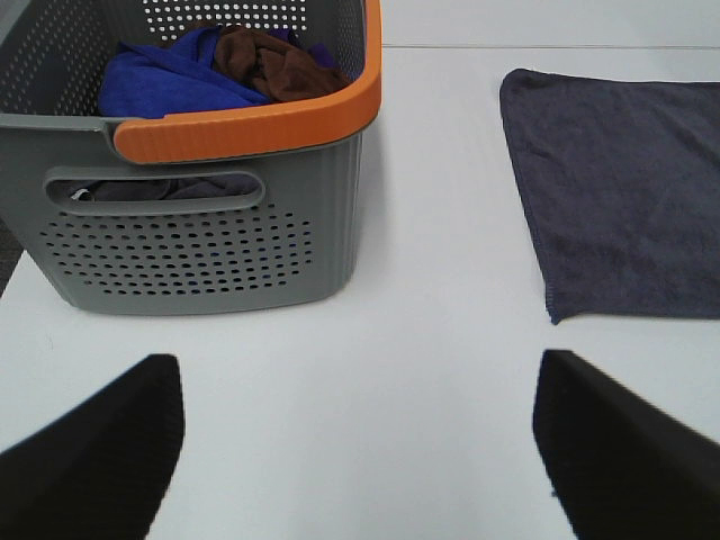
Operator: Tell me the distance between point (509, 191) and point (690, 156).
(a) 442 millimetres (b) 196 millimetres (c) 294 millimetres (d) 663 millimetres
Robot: b
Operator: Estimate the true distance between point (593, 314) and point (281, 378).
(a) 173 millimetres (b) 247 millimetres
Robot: b
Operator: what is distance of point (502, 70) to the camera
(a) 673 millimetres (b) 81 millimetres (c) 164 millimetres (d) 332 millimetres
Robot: a
